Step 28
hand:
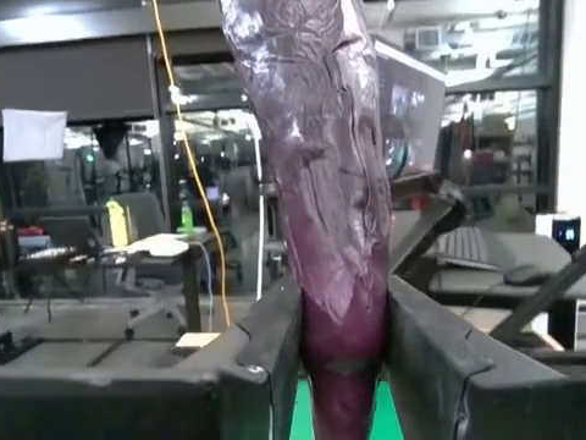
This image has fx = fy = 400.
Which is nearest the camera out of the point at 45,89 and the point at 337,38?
the point at 337,38
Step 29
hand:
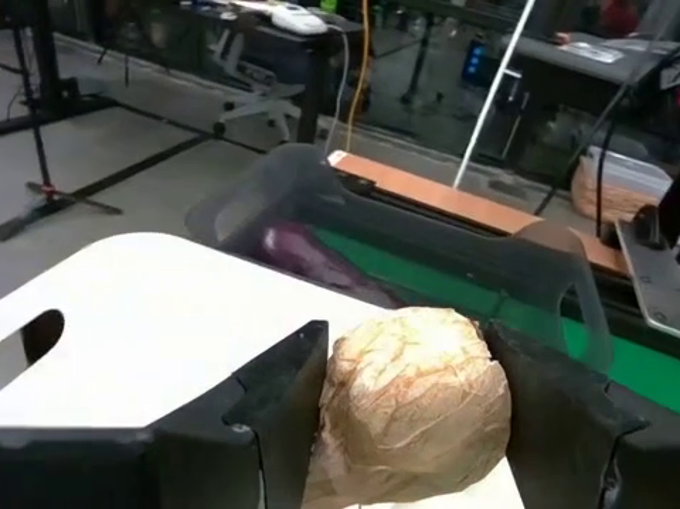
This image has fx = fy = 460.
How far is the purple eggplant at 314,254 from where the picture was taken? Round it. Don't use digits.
twenty-seven centimetres
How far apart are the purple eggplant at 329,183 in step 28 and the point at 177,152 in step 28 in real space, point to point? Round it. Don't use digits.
three hundred thirty-two centimetres
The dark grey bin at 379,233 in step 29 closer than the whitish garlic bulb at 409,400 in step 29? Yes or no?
no
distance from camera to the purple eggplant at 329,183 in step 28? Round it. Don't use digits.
nine centimetres
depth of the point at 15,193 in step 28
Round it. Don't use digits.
three hundred thirty-eight centimetres
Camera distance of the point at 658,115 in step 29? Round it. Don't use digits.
forty-six centimetres
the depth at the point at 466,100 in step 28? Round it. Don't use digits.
three hundred sixteen centimetres
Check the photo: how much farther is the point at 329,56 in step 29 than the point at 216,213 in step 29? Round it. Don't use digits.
one hundred forty-five centimetres
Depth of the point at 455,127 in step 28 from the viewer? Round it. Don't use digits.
three hundred nineteen centimetres
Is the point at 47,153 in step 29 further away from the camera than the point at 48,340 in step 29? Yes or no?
yes
